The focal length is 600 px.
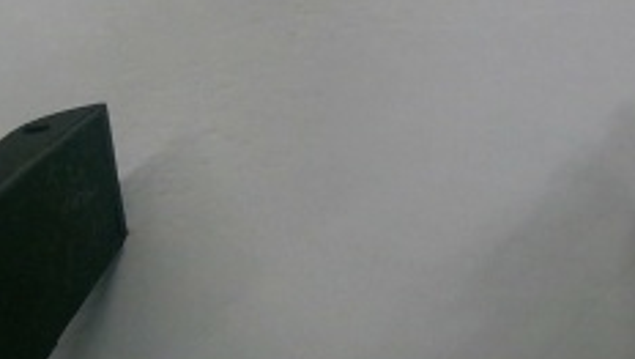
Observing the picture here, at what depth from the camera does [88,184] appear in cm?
8.3

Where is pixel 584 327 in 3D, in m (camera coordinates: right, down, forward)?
(0.043, 0.024, 0.094)

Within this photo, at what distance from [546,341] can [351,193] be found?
0.040 m

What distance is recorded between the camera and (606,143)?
0.105 meters

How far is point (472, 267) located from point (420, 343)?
0.015 meters

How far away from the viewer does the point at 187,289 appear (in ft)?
0.324

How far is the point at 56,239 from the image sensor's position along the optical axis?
7.6cm

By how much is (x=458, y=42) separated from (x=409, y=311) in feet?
0.172

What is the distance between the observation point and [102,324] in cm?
9.7

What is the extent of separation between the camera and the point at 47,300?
0.075m

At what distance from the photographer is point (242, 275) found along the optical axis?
9.9cm

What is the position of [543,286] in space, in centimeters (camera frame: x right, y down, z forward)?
(3.7, 1.8, 9.6)

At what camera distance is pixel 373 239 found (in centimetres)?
10.0

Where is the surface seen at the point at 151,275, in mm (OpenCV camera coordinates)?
(-27, 15, 100)

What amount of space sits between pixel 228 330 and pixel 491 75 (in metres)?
0.066

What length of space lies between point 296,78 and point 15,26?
0.185ft

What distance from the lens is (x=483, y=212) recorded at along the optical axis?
10.1 centimetres

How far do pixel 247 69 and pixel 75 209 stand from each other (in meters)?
0.045
